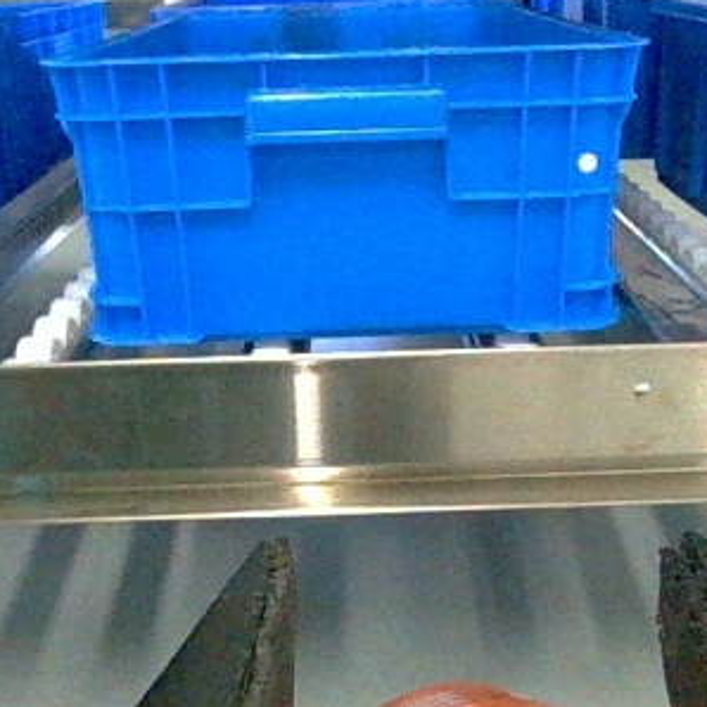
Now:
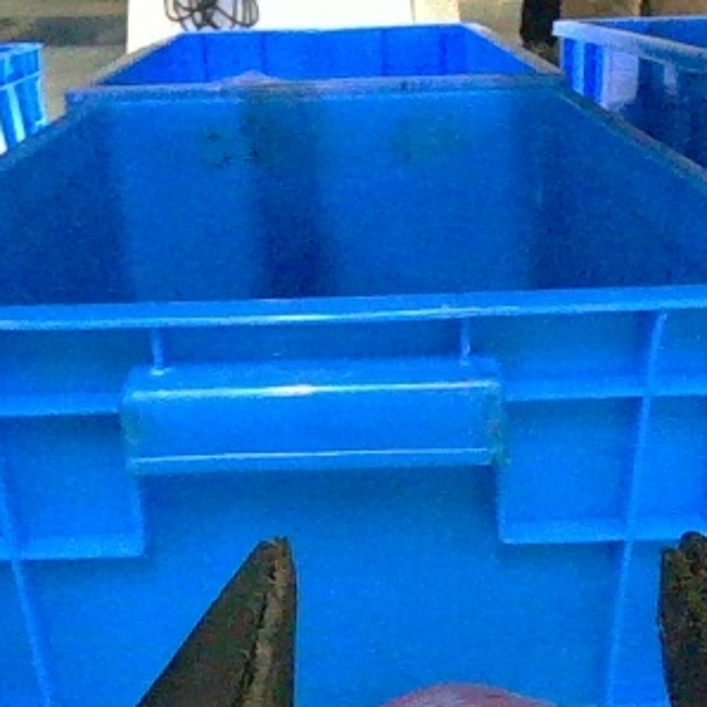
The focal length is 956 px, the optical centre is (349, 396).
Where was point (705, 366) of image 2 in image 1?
[558, 90]
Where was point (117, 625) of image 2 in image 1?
[232, 257]
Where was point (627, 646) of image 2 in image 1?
[525, 274]
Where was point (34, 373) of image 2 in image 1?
[197, 92]
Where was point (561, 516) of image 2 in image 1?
[482, 184]
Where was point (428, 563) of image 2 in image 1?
[409, 214]
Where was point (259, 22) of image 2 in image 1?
out of view
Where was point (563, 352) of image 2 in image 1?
[478, 80]
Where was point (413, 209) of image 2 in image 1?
hidden
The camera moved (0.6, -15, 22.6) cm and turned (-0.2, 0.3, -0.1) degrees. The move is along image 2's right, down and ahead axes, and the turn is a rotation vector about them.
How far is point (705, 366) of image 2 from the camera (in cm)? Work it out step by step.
Match in image 1: (558, 90)
Lens distortion: small
Corrected for the turn = (558, 90) rotated by (0.2, -0.3, 0.1) degrees = (554, 87)
Disparity in y = 87 - 366 = -279 px
Pixels from centre = 87 - 396 = -309 px
Depth = (focal length * move down - pixels from centre * move ahead) / disparity = (956 * (-15) - (-309) * 22.6) / (-279) = (-14340 - (-6983.4)) / (-279) = -7356.6 / (-279) = 26.4 cm
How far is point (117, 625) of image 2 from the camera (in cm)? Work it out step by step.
Match in image 1: (232, 257)
Lens distortion: small
Corrected for the turn = (232, 257) rotated by (0.2, -0.3, 0.1) degrees = (227, 253)
Disparity in y = 253 - 625 = -372 px
Pixels from centre = 253 - 396 = -143 px
Depth = (focal length * move down - pixels from centre * move ahead) / disparity = (956 * (-15) - (-143) * 22.6) / (-372) = (-14340 - (-3231.8)) / (-372) = -11108.2 / (-372) = 29.9 cm
